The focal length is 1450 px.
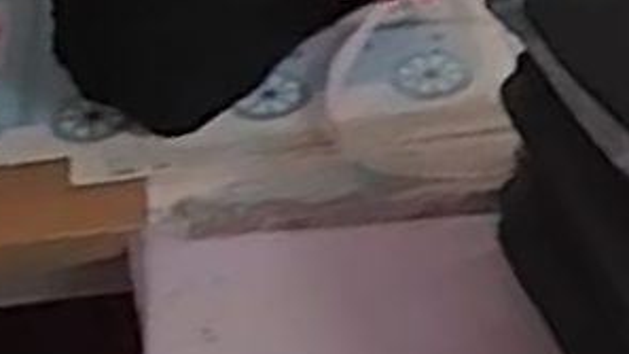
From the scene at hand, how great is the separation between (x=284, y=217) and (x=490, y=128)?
0.106m

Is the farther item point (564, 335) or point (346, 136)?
point (346, 136)

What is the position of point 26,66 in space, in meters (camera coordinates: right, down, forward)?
(-0.149, -0.057, 0.762)

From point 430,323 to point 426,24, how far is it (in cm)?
20.7

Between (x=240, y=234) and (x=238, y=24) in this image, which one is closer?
(x=240, y=234)

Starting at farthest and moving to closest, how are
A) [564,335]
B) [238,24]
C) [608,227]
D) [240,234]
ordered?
1. [238,24]
2. [240,234]
3. [564,335]
4. [608,227]

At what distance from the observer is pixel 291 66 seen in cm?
73.2

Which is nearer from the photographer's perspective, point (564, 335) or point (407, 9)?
point (564, 335)

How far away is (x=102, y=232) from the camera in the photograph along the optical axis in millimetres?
669

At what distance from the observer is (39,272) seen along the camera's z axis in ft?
2.283

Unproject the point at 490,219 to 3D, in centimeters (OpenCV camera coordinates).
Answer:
(7.7, 1.9, 63.6)

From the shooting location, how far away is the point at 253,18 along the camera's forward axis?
719 mm

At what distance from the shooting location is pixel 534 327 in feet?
1.949

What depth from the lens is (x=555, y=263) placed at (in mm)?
588

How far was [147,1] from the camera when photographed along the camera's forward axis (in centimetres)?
70.4

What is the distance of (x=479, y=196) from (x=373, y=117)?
0.079m

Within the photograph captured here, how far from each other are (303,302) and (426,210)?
0.245 feet

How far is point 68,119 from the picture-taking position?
2.385 feet

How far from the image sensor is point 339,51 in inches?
28.87

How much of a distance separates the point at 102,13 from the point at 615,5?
26.1 cm

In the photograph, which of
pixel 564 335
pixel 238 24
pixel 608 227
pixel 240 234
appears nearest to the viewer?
pixel 608 227

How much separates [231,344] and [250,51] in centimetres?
18.9

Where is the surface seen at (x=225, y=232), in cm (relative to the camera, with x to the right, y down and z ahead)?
(-3.9, 2.4, 65.2)
